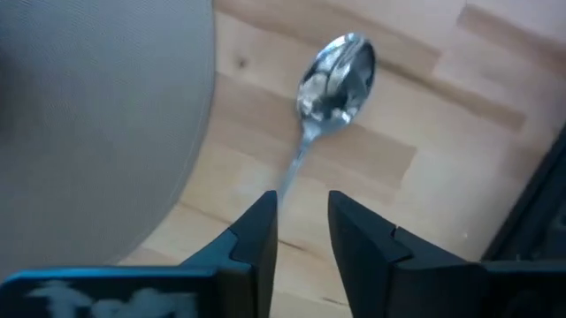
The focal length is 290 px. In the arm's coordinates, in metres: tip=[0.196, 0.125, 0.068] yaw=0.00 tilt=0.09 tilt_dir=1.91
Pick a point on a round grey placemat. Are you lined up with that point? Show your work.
Round grey placemat: pixel (107, 61)
Spot straight below the gripper: (301, 151)
Error right in the image ≈ -0.117 m
Error up in the image ≈ 0.056 m
Image right, in the arm's axes = (cos(yaw), sin(yaw)) = (cos(0.00), sin(0.00)) = (1.000, 0.000)
Image up, in the arm's axes = (-sin(yaw), cos(yaw)) = (0.000, 1.000)
Move = error right × image right + error up × image up = -0.117 × (1.000, 0.000) + 0.056 × (0.000, 1.000) = (-0.117, 0.056) m
Target = tip + move = (0.196, 0.125) + (-0.117, 0.056) = (0.079, 0.181) m
Distance to move = √((-0.117)² + 0.056²) = 0.130 m
Lined up (within 0.02 m)? 0.130 ≥ 0.02, so no
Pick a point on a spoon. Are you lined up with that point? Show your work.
Spoon: pixel (337, 82)
Spot straight below the gripper: (301, 151)
Error right in the image ≈ 0.019 m
Error up in the image ≈ 0.044 m
Image right, in the arm's axes = (cos(yaw), sin(yaw)) = (cos(0.00), sin(0.00)) = (1.000, 0.000)
Image up, in the arm's axes = (-sin(yaw), cos(yaw)) = (0.000, 1.000)
Move = error right × image right + error up × image up = 0.019 × (1.000, 0.000) + 0.044 × (0.000, 1.000) = (0.019, 0.044) m
Target = tip + move = (0.196, 0.125) + (0.019, 0.044) = (0.215, 0.169) m
Distance to move = √(0.019² + 0.044²) = 0.048 m
Lined up (within 0.02 m)? 0.048 ≥ 0.02, so no
